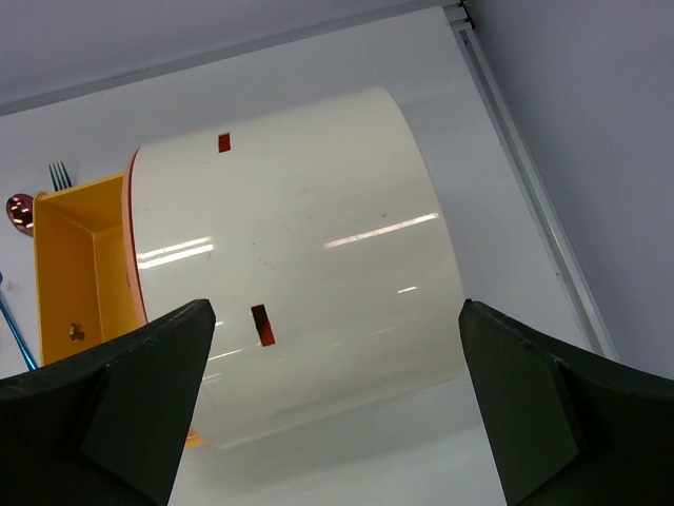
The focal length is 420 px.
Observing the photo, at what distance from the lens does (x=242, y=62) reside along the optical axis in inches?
22.20

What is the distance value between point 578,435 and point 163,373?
96mm

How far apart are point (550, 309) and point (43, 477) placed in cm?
45.9

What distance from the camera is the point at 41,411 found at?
0.213 feet

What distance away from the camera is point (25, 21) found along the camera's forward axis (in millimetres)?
496

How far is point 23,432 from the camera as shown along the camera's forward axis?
61mm

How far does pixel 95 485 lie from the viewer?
0.079 m

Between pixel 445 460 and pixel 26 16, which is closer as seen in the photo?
pixel 445 460

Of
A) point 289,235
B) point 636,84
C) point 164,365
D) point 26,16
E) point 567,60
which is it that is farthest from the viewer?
point 26,16

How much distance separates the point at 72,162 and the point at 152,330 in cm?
53.6

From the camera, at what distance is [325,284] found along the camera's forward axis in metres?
0.212

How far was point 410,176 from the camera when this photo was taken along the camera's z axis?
221 millimetres

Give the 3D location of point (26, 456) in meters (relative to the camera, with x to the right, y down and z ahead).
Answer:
(-0.046, 0.031, 0.062)

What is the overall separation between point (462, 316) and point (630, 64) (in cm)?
35.1

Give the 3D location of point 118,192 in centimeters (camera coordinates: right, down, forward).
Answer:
(-18.0, -4.9, 34.5)

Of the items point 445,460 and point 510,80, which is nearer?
point 445,460

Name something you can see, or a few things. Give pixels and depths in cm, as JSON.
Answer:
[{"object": "cabinet", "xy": [304, 253], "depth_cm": 21.3}]

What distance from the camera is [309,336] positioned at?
0.216 metres
